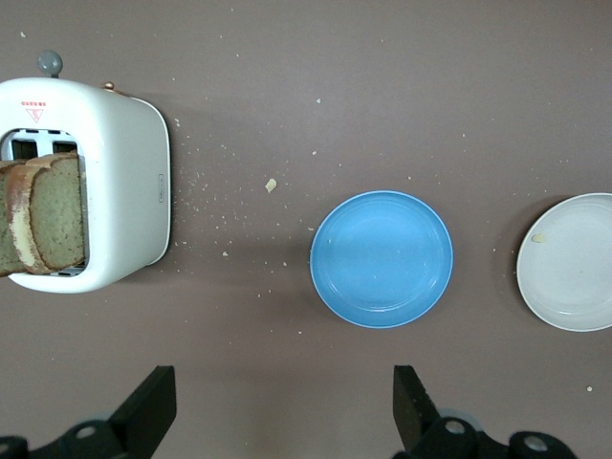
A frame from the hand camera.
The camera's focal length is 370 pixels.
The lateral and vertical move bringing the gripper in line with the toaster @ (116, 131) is 19 centimetres to the left and 15 centimetres up.
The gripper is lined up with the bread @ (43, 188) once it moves 22 centimetres to the left and 9 centimetres up.
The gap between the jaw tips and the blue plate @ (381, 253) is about 39 centimetres.
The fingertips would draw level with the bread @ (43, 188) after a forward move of 17 centimetres.
